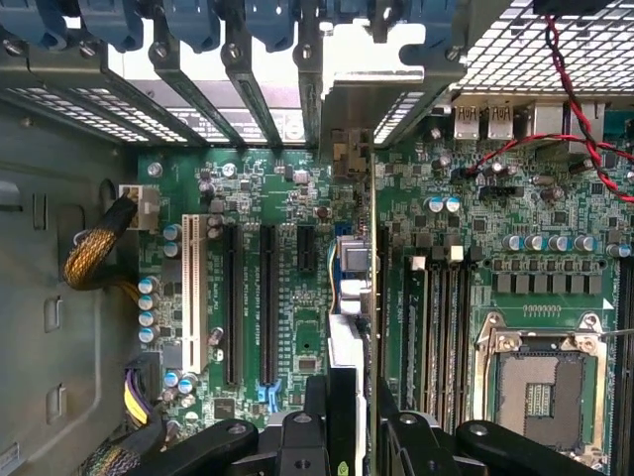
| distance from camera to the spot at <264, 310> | 22 cm. |
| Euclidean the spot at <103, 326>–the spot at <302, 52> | 17 cm. |
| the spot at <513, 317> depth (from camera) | 22 cm. |
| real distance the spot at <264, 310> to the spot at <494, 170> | 15 cm. |
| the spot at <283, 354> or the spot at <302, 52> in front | The spot at <302, 52>. |
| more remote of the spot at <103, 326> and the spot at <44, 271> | The spot at <103, 326>. |
